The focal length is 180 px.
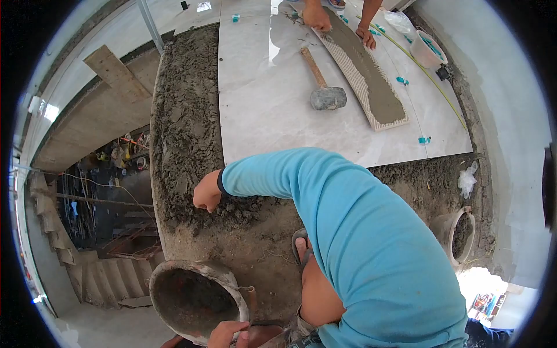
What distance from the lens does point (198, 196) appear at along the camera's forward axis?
41.2cm

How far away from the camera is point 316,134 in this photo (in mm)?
528

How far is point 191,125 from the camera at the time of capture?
0.493 metres

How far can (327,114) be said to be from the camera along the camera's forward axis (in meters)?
0.536

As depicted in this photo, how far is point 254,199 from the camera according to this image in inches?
21.23

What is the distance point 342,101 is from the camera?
47.6 centimetres

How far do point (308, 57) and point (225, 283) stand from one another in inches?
28.82

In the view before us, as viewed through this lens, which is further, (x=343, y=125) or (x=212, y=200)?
(x=343, y=125)

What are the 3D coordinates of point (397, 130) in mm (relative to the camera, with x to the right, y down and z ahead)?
(426, -214, 547)

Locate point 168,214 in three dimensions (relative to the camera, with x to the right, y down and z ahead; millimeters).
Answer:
(-390, 91, 510)

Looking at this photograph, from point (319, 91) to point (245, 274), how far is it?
61.9cm

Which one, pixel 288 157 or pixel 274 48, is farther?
pixel 274 48

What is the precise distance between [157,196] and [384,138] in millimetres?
829

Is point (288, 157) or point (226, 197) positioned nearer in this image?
point (288, 157)

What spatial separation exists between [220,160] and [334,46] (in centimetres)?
61.8

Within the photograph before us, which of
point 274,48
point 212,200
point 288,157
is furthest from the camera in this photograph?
point 274,48

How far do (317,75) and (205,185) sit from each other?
48.1cm

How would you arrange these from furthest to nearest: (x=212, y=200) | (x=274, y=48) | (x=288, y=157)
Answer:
(x=274, y=48), (x=212, y=200), (x=288, y=157)

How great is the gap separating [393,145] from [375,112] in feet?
0.441

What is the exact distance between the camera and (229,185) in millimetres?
340

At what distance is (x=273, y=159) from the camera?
279 mm

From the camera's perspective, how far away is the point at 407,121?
21.99 inches

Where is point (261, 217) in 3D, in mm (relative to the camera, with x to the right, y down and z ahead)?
(-69, 95, 549)
